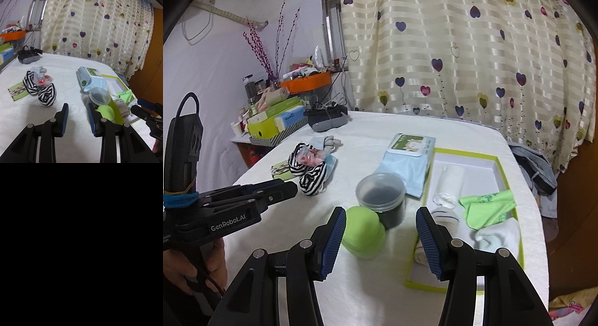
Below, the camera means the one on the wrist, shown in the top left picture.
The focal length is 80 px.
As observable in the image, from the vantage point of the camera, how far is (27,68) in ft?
1.09

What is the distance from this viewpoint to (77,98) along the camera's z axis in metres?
0.27

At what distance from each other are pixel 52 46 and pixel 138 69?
1.16 meters

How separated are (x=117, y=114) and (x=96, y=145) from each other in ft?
0.40

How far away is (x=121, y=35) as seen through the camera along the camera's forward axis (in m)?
0.71

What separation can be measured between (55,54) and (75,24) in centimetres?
36.0

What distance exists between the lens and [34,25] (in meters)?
0.54

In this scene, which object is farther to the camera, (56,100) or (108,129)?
(56,100)

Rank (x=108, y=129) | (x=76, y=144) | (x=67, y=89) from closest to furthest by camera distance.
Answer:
(x=108, y=129), (x=76, y=144), (x=67, y=89)

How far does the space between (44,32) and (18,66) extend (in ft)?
1.16

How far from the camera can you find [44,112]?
0.626 ft

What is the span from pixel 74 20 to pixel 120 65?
772mm

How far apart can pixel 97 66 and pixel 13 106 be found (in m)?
0.56

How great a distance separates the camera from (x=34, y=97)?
0.22m

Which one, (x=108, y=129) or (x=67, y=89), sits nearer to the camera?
(x=108, y=129)

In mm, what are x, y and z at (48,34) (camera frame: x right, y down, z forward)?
(-268, -404, 522)

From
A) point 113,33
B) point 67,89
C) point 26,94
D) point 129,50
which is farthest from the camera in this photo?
point 129,50

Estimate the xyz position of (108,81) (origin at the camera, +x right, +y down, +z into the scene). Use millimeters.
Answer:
(152, -3, 428)

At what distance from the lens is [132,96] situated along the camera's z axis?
32.3 centimetres

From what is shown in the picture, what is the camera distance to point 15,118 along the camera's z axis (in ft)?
0.45

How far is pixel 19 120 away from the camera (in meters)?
0.14

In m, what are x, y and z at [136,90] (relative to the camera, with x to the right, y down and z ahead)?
(0.818, 0.121, 0.934)

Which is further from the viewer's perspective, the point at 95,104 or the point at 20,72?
the point at 20,72
